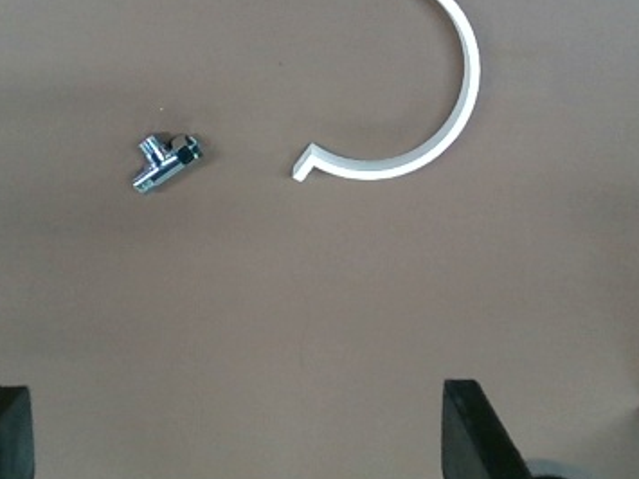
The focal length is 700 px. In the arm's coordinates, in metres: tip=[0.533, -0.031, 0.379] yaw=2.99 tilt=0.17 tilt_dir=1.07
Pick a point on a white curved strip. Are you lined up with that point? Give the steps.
White curved strip: pixel (317, 159)
Spot straight below the gripper: (298, 95)
Error right in the picture ≈ 0.014 m
Error up in the picture ≈ -0.046 m
Picture right, in the arm's axes = (cos(yaw), sin(yaw)) = (cos(2.99), sin(2.99)) = (-0.989, 0.151)
Picture up, in the arm's axes = (-sin(yaw), cos(yaw)) = (-0.151, -0.989)
Move = error right · picture right + error up · picture up = 0.014 · (-0.989, 0.151) + (-0.046) · (-0.151, -0.989) = (-0.007, 0.048) m
New position = tip + move = (0.533, -0.031) + (-0.007, 0.048) = (0.526, 0.017) m
Length of the move = √((-0.007)² + 0.048²) = 0.049 m
Lined up (within 0.02 m)? 0.049 ≥ 0.02, so no
